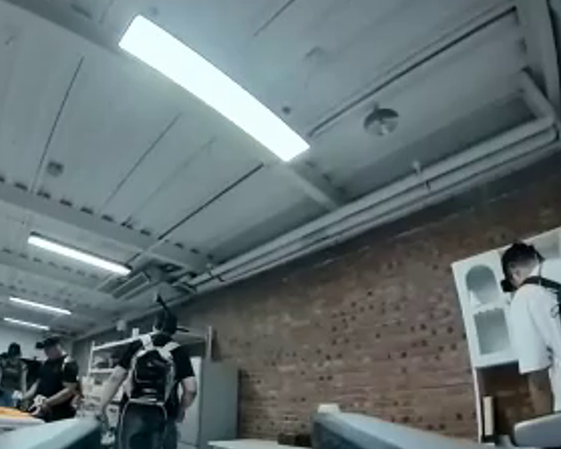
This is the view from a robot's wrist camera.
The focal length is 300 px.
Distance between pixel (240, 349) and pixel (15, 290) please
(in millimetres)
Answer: approx 4110 mm
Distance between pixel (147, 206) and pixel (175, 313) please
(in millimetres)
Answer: approx 2155 mm
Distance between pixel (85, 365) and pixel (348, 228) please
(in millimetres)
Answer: approx 5246 mm
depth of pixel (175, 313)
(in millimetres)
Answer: 4344 mm, roughly.
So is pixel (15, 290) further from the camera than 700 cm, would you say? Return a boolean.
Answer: False
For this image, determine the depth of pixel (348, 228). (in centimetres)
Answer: It's about 274.2 cm away.
